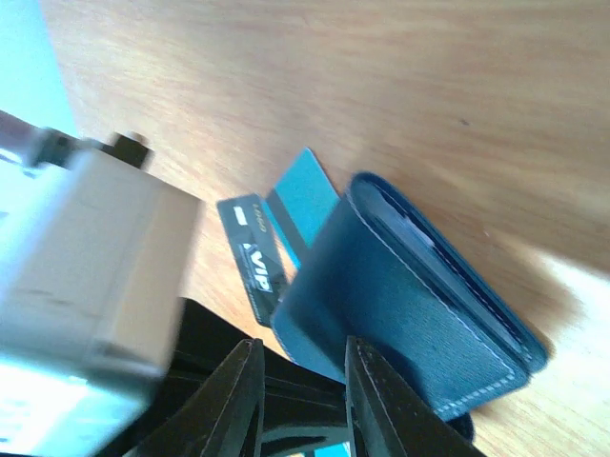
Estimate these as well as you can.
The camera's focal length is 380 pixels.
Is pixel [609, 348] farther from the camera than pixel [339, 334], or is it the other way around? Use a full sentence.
Of pixel [609, 348] and pixel [339, 334], the one with the larger depth is pixel [339, 334].

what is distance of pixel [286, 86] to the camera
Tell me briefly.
The scene depth at pixel [286, 86] is 150 millimetres.

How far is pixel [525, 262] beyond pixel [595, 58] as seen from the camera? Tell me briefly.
Depth-wise, pixel [525, 262] exceeds pixel [595, 58] by 25 millimetres.

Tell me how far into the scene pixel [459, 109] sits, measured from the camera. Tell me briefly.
Pixel [459, 109] has a depth from the camera of 100 millimetres.

